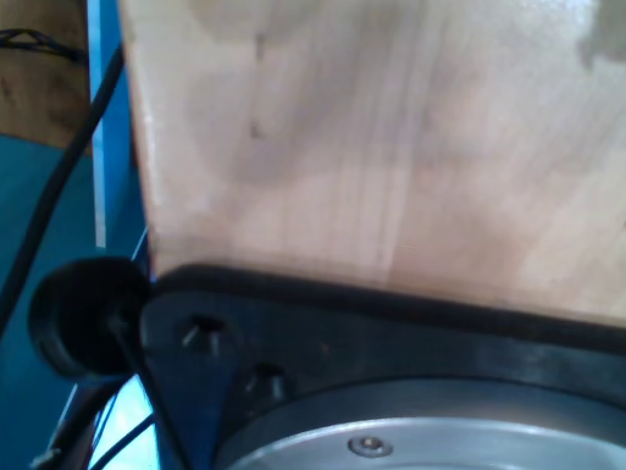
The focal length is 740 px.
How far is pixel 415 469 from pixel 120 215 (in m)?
1.129

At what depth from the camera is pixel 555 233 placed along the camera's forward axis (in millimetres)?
117

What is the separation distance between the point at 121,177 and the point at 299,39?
1137mm

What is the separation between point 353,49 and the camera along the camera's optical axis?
3.89 inches

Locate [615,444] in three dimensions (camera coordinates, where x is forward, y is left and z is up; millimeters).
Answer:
(131, -53, -37)

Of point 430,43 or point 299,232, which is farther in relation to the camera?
point 299,232

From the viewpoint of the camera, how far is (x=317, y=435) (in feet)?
0.459

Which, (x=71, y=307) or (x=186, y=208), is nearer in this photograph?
(x=186, y=208)

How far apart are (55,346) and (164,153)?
51 mm

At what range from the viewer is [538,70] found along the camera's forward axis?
9.7 centimetres

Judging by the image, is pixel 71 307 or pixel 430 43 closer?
pixel 430 43

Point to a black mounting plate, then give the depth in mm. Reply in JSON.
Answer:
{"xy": [436, 335], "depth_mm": 131}

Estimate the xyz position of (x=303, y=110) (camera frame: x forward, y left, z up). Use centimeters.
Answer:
(10.7, 0.1, 1.8)

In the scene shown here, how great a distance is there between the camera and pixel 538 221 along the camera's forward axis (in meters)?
0.116

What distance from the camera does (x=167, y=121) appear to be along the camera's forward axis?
0.111m

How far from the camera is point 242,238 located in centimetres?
12.7

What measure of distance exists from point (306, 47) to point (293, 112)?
0.44 inches

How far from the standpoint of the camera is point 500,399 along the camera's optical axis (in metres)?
0.131
